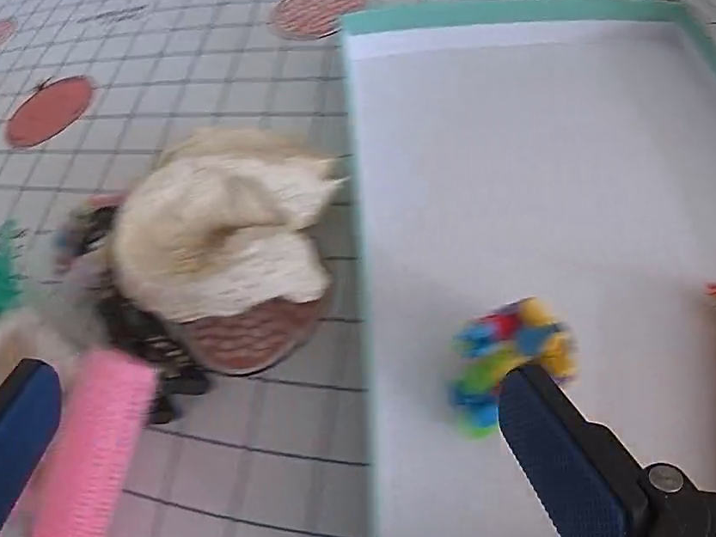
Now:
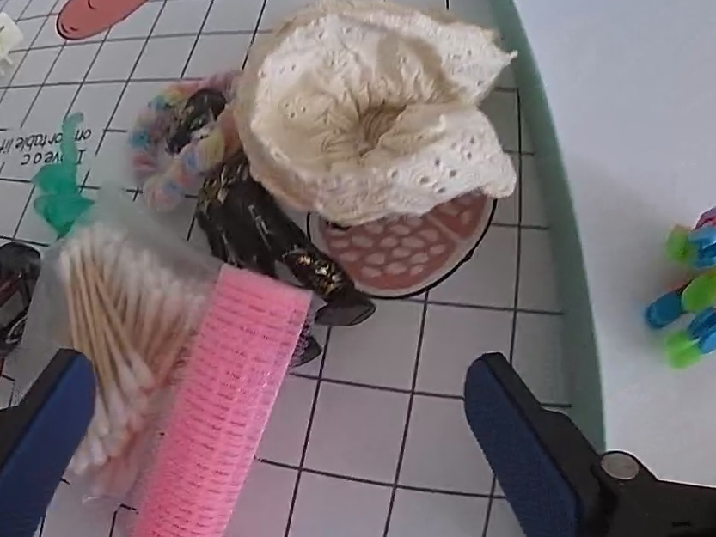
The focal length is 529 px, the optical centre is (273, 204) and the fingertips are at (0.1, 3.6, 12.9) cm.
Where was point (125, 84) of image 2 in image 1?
[55, 192]
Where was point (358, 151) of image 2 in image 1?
[203, 264]
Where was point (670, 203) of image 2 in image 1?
[487, 295]
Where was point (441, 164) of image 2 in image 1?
[242, 279]
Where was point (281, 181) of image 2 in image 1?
[136, 288]
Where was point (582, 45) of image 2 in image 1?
[426, 158]
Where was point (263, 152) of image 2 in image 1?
[122, 267]
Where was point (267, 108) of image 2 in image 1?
[130, 233]
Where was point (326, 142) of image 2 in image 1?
[180, 256]
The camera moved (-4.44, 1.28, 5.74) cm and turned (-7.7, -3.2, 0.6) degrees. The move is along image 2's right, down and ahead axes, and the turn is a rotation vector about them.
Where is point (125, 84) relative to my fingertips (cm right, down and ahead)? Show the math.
Match in image 1: (55, 192)
Lens distortion: too large to triangulate
Estimated depth ≈ 25.8 cm
Right of the camera ≈ -7.6 cm
Down from the camera ≈ -6.1 cm
Offset = (right, down, depth) - fingertips = (-7.6, -6.1, 25.8) - (0.1, 3.6, 12.9) = (-7.7, -9.7, 12.9) cm
Between the fingers? no
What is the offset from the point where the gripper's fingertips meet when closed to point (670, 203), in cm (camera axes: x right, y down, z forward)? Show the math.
Match in image 1: (487, 295)
Lens distortion: too large to triangulate
Estimated depth ≈ 15.7 cm
Right of the camera ≈ 14.9 cm
Down from the camera ≈ 0.0 cm
Offset = (right, down, depth) - fingertips = (14.9, 0.0, 15.7) - (0.1, 3.6, 12.9) = (14.8, -3.6, 2.8) cm
Between the fingers? no
